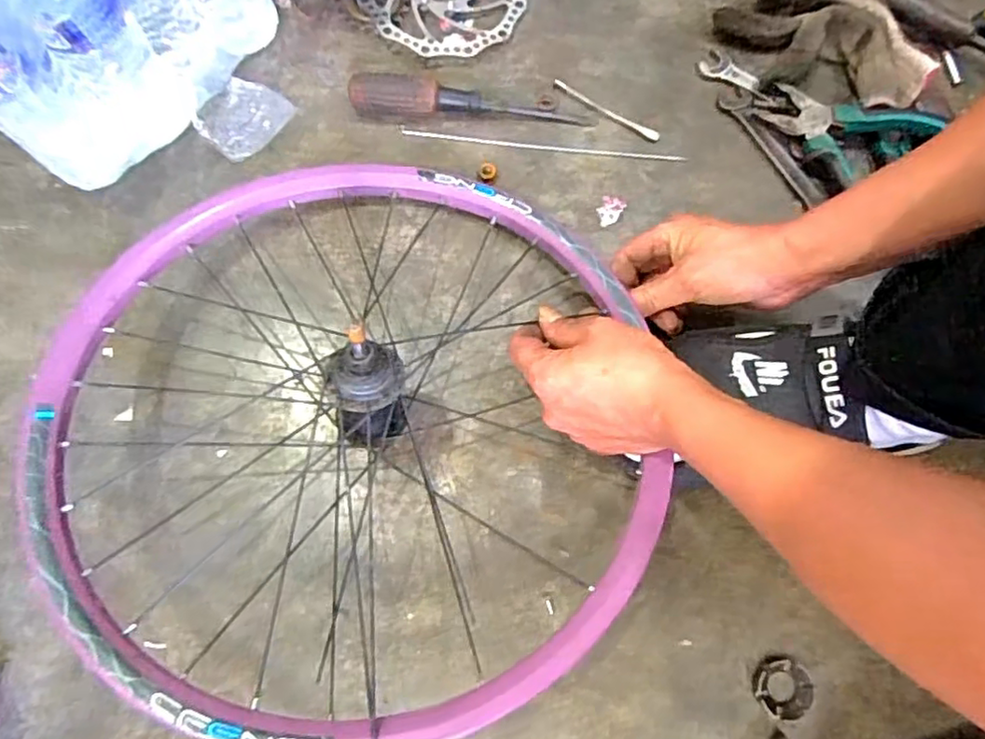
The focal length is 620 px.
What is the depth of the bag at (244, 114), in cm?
53.8
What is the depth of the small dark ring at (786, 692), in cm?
44.7
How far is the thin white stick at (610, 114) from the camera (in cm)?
55.5
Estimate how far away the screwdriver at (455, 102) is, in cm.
53.9
